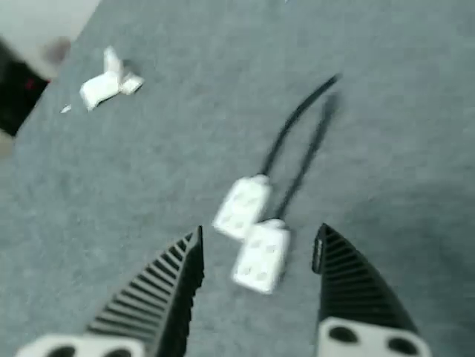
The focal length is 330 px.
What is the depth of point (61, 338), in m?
0.074
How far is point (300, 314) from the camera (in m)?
0.249
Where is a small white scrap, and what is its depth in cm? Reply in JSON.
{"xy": [107, 83], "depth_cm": 36.7}
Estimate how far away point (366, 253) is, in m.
0.252
